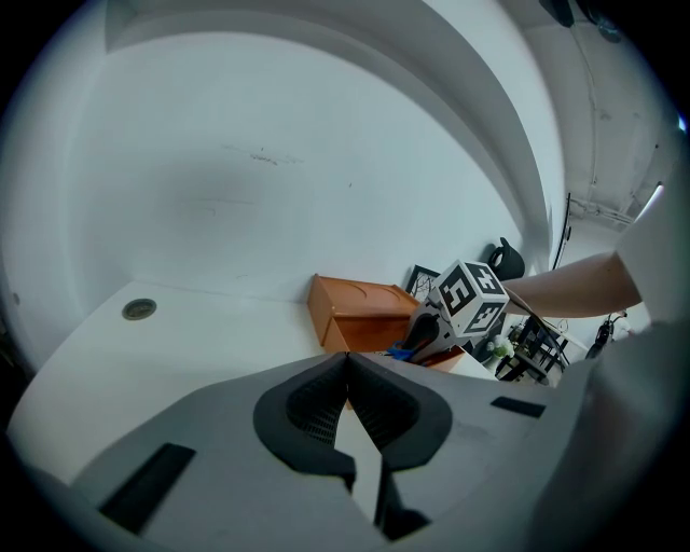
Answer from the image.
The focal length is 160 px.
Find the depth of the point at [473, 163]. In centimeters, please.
About 43.8 centimeters
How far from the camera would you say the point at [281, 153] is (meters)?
About 0.254 meters
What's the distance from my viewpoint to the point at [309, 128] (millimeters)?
About 251 millimeters
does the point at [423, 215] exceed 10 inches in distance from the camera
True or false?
True
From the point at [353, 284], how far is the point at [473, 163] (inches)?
About 24.8 inches
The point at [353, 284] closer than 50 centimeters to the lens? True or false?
True
